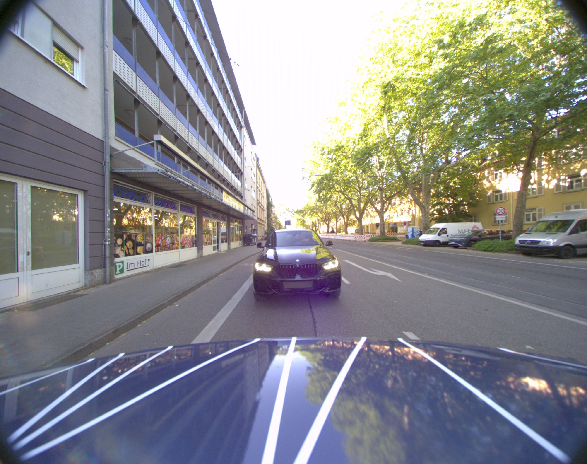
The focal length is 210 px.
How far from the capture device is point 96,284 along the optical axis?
539 cm

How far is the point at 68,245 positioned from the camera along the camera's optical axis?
15.9 feet

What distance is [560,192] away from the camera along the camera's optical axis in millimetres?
20910

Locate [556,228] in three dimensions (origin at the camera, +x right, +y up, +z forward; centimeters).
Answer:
(1561, 37, 1228)

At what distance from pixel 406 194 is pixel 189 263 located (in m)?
40.7

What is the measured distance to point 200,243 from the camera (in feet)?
39.4

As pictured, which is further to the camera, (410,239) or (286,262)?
(410,239)

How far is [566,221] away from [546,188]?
55.8ft

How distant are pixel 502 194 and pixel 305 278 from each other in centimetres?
3548

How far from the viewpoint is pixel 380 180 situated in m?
30.2

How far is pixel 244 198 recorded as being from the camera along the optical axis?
2480cm

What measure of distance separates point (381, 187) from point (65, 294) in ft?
121

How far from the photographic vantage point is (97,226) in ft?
17.8

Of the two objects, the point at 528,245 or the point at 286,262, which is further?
the point at 528,245

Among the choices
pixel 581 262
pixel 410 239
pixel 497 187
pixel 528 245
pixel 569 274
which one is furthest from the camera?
pixel 497 187

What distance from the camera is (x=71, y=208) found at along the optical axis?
4.89 meters

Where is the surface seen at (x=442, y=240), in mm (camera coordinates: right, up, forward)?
(14376, -577, 20080)

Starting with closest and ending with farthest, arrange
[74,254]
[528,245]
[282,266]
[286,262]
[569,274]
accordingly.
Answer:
[282,266], [286,262], [74,254], [569,274], [528,245]

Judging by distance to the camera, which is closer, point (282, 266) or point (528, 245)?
point (282, 266)

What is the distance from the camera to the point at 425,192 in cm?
2412

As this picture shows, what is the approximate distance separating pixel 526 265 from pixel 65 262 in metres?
16.4

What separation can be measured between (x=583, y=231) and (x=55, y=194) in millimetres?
21531

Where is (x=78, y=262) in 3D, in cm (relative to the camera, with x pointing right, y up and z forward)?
(-531, -68, 505)
